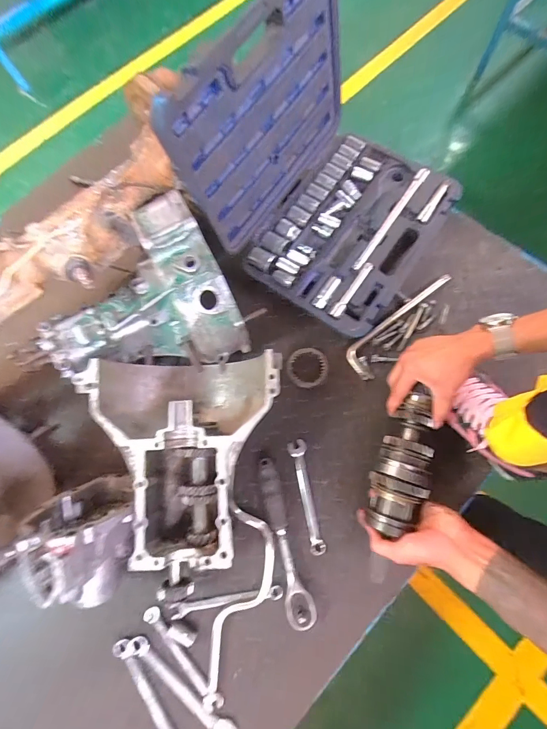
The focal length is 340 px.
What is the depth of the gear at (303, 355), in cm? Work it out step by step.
Opposite edges: (285, 368), (328, 368)
True size parallel to the image plane ≈ 7.6 cm
Size in pixels = 328 - 285 = 43 px
Depth = focal length × true size / size in pixels = 340 × 7.6 / 43 = 60.1 cm
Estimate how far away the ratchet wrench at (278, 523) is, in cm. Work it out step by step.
Opposite edges: (262, 456), (306, 631)
True size parallel to the image plane ≈ 28.3 cm
Size in pixels = √((306 - 262)² + (631 - 456)²) = 180 px
Depth = focal length × true size / size in pixels = 340 × 28.3 / 180 = 53.5 cm
